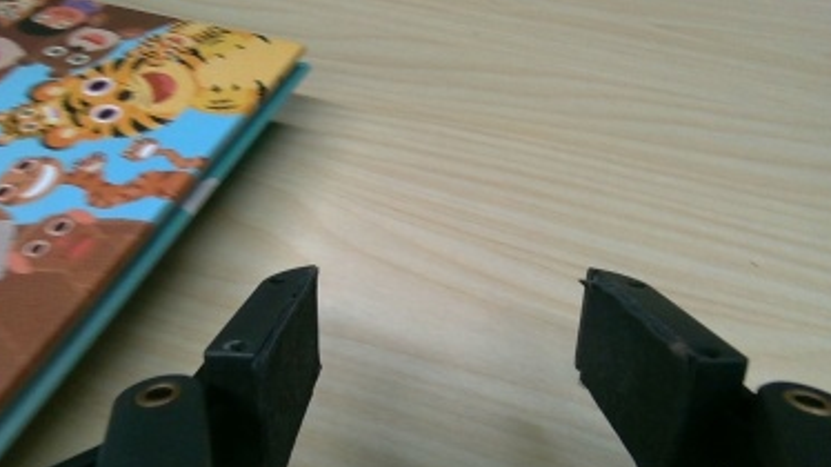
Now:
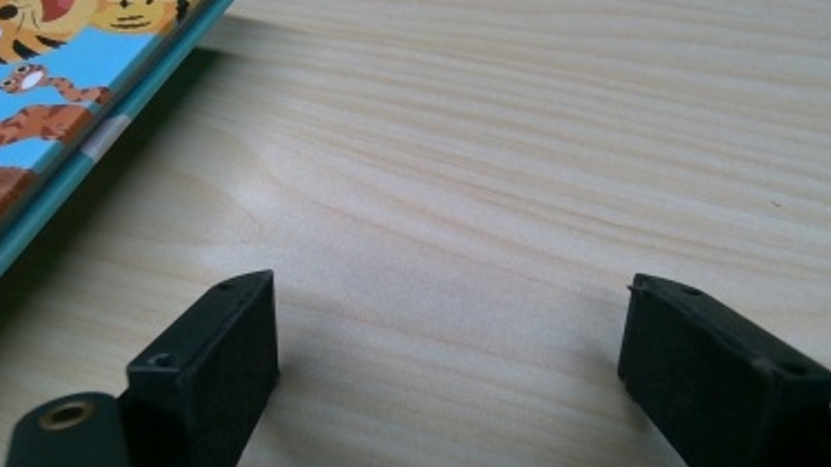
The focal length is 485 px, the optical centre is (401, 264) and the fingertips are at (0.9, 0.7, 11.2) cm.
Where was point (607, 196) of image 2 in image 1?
[610, 254]
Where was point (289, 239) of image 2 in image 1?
[341, 282]
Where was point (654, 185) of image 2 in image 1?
[649, 245]
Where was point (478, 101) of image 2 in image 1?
[499, 170]
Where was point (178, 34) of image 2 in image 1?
[257, 112]
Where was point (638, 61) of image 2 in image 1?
[635, 139]
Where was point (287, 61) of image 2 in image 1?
[337, 132]
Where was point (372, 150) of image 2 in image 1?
[409, 209]
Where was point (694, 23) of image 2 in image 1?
[682, 108]
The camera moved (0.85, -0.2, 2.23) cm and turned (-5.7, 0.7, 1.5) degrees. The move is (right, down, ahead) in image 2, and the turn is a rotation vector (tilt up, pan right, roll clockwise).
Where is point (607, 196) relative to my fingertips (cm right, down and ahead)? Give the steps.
Match in image 1: (610, 254)
Lens distortion: small
Without the rotation = (610, 254) rotated by (5.7, -0.7, -1.5) degrees = (604, 200)
Shift in y = 200 − 196 = 4 px, too small to triangulate
Estimated depth ≈ 12.7 cm
Right of the camera = (x − centre x) × depth / focal length = (607 − 401) × 12.7 / 485 = 5.4 cm
Down from the camera = (y − centre y) × depth / focal length = (196 − 264) × 12.7 / 485 = -1.8 cm
Offset = (right, down, depth) − fingertips = (5.4, -1.8, 12.7) − (0.9, 0.7, 11.2) = (4.5, -2.5, 1.5) cm
Between the fingers? no
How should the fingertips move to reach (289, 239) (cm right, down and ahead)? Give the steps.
Match in image 1: (341, 282)
Lens distortion: small
Without the rotation = (341, 282) rotated by (5.7, -0.7, -1.5) degrees = (335, 235)
Shift in x = 335 − 289 = 46 px
Pixels from centre = 335 − 401 = -66 px
Depth = (focal length × move right − pixels from centre × move ahead) / shift = (485 × 0.85 − (-66) × 2.23) / 46 = (412.25 − (-147.18)) / 46 = 559.43 / 46 = 12.2 cm
Right of the camera = (x − centre x) × depth / focal length = (289 − 401) × 12.2 / 485 = -2.8 cm
Down from the camera = (y − centre y) × depth / focal length = (239 − 264) × 12.2 / 485 = -0.6 cm
Offset = (right, down, depth) − fingertips = (-2.8, -0.6, 12.2) − (0.9, 0.7, 11.2) = (-3.7, -1.3, 1.0) cm
Between the fingers? maybe
